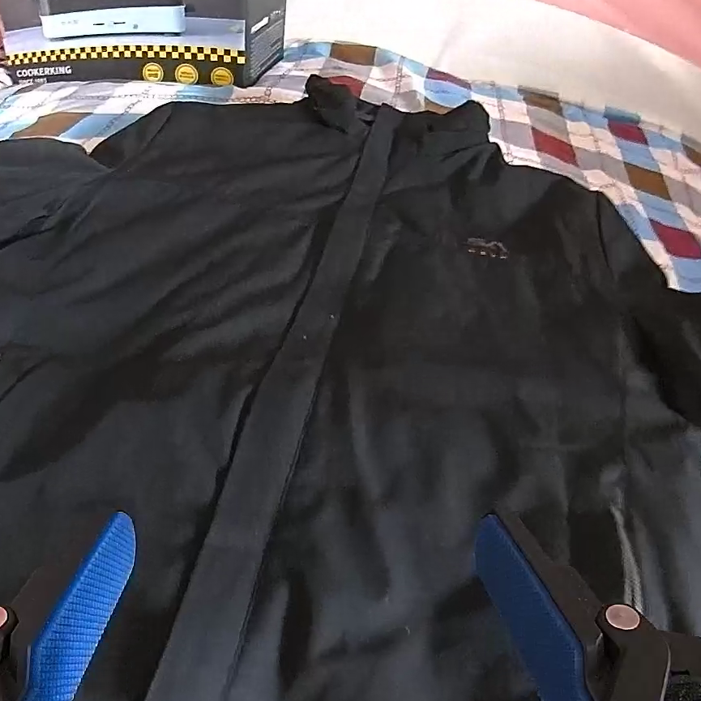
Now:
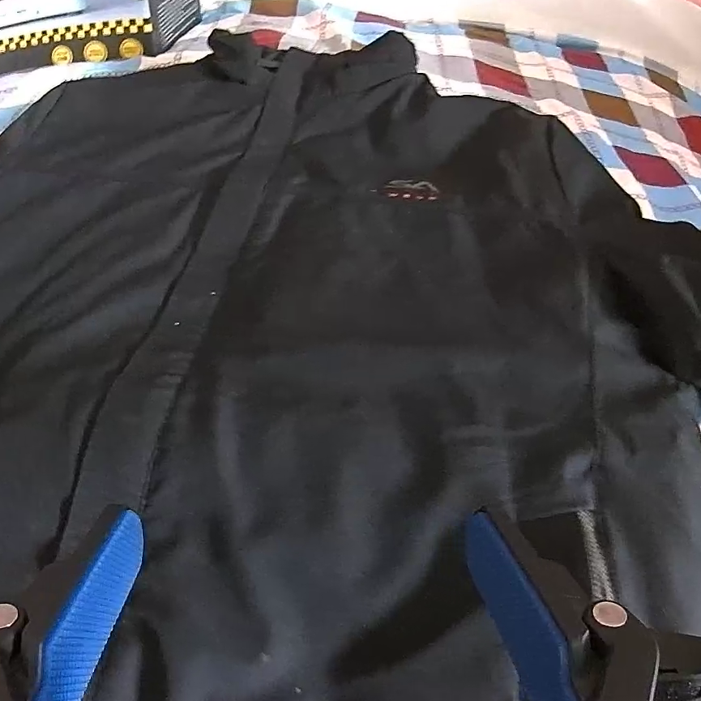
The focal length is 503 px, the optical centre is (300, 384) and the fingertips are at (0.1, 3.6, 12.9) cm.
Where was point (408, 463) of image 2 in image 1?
[491, 460]
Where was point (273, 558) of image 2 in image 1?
[395, 522]
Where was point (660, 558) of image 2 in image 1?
[672, 557]
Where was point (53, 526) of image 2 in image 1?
[209, 490]
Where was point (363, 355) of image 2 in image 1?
[454, 375]
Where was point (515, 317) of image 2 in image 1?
[565, 359]
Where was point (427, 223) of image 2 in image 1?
[498, 275]
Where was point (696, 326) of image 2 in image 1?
out of view
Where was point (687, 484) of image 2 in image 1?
[693, 504]
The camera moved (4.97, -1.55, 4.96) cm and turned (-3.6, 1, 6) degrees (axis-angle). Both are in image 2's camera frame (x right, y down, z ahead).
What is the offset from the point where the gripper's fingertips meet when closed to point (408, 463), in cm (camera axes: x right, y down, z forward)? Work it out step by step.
Same point in image 1: (491, 460)
Lens distortion: too large to triangulate
Depth by eye ≈ 17.5 cm
Right of the camera ≈ 3.9 cm
Down from the camera ≈ 2.9 cm
Offset = (right, down, depth) − fingertips = (3.9, 2.9, 17.5) − (0.1, 3.6, 12.9) = (3.8, -0.7, 4.6) cm
If I closed now, would that point be between the fingertips? no
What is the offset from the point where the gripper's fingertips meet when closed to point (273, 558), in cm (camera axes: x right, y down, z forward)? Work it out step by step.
Same point in image 1: (395, 522)
Lens distortion: small
Without the rotation = (395, 522) rotated by (3.6, -1, -6) degrees = (397, 478)
Shift in x = 397 − 273 = 124 px
Pixels from centre = 397 − 300 = 97 px
Depth = (focal length × move right − pixels from centre × move ahead) / shift = (503 × 4.97 − 97 × 4.96) / 124 = (2499.91 − 481.12) / 124 = 2018.79 / 124 = 16.3 cm
Right of the camera ≈ -0.9 cm
Down from the camera ≈ 5.9 cm
Offset = (right, down, depth) − fingertips = (-0.9, 5.9, 16.3) − (0.1, 3.6, 12.9) = (-1.0, 2.3, 3.4) cm
If I closed now, would that point be between the fingertips? no
